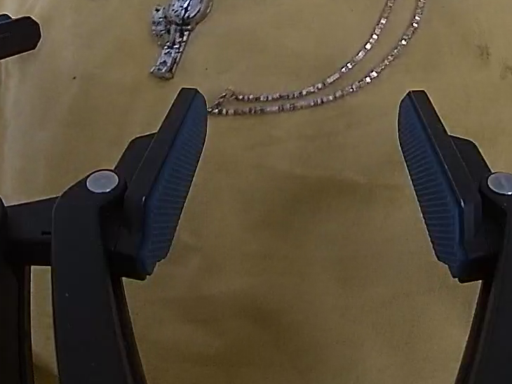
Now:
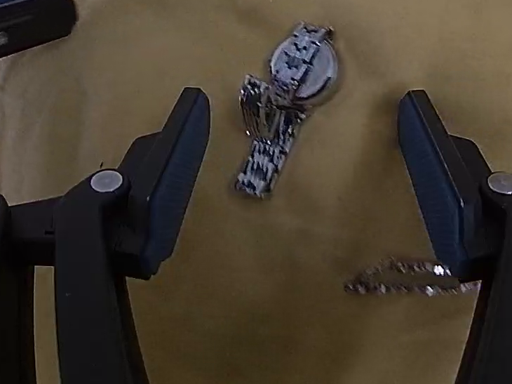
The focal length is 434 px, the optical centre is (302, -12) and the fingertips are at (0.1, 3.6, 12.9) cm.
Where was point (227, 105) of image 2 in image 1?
[146, 31]
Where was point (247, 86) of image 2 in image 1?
[155, 13]
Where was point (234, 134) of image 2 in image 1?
[150, 45]
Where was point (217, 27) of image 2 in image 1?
out of view
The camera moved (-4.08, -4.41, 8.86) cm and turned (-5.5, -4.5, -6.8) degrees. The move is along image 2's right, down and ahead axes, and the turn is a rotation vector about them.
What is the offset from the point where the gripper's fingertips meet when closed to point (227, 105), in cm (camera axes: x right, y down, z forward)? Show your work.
Match in image 1: (146, 31)
Lens distortion: small
With the camera's turn undone = (146, 31) rotated by (5.5, 4.5, 6.8) degrees = (182, -28)
Disparity in y = -28 - 105 = -133 px
Pixels from centre = -28 - (-12) = -16 px
Depth = (focal length * move down - pixels from centre * move ahead) / disparity = (434 * (-4.41) - (-16) * 8.86) / (-133) = (-1913.94 - (-141.76)) / (-133) = -1772.18 / (-133) = 13.3 cm
Right of the camera ≈ -2.4 cm
Down from the camera ≈ 3.7 cm
From the fingertips = (right, down, depth) - fingertips = (-2.4, 3.7, 13.3) - (0.1, 3.6, 12.9) = (-2.5, 0.1, 0.4) cm
If I closed now, would that point be between the fingertips? maybe
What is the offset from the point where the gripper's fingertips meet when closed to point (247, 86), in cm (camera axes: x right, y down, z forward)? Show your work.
Match in image 1: (155, 13)
Lens distortion: small
With the camera's turn undone = (155, 13) rotated by (5.5, 4.5, 6.8) degrees = (192, -44)
Disparity in y = -44 - 86 = -130 px
Pixels from centre = -44 - (-12) = -32 px
Depth = (focal length * move down - pixels from centre * move ahead) / disparity = (434 * (-4.41) - (-32) * 8.86) / (-130) = (-1913.94 - (-283.52)) / (-130) = -1630.42 / (-130) = 12.5 cm
Right of the camera = (x - centre x) * depth / focal length = (247 - 302) * 12.5 / 434 = -1.6 cm
Down from the camera = (y - centre y) * depth / focal length = (86 - (-12)) * 12.5 / 434 = 2.8 cm
From the fingertips = (right, down, depth) - fingertips = (-1.6, 2.8, 12.5) - (0.1, 3.6, 12.9) = (-1.7, -0.8, -0.4) cm
If I closed now, would that point be between the fingertips? yes
